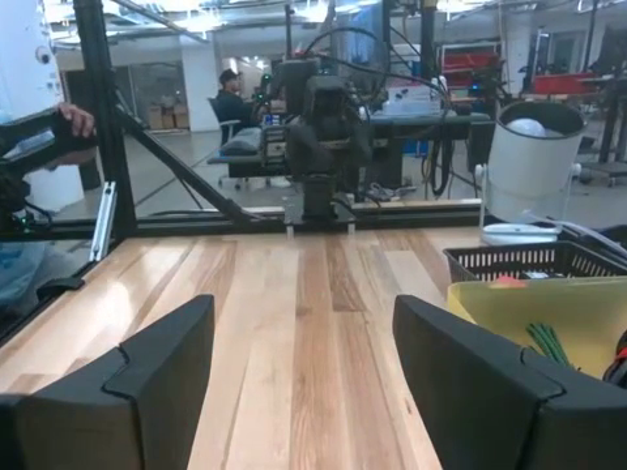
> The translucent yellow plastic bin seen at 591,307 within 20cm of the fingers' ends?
No
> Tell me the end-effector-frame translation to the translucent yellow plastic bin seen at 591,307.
Right by 29.1cm, down by 14.2cm, forward by 24.8cm
